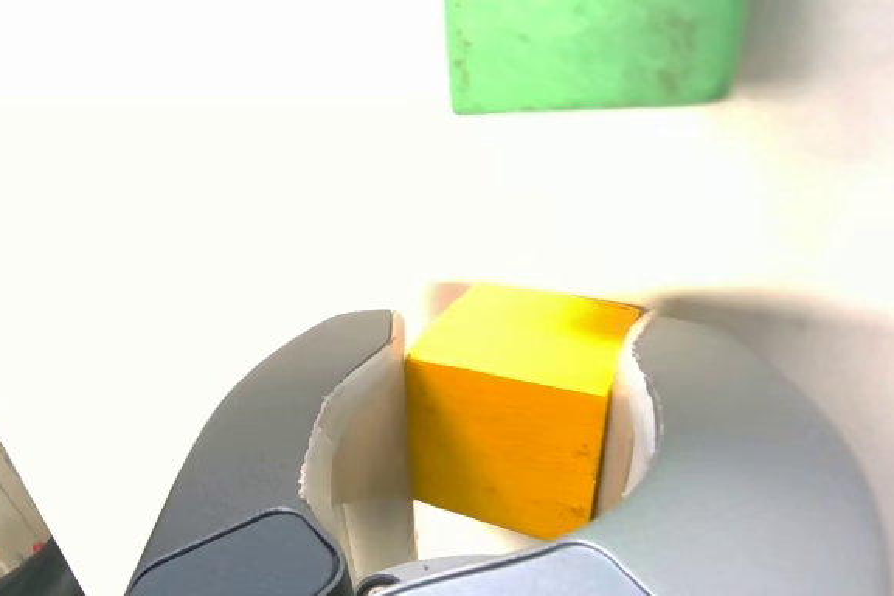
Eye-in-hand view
Q1. Please tell me how long the yellow cube at pixel column 514, row 412 is. Give it in millimeters.
A1. 50

Q2. will need to grip the yellow cube at pixel column 514, row 412, how wide is it
Give it in millimeters.
A2. 36

Q3. Distance of the yellow cube at pixel column 514, row 412 from the lens (millimeters)?
A3. 104

Q4. How far is the green cube at pixel column 589, row 53 from the yellow cube at pixel column 514, row 412 (millimeters)?
A4. 55

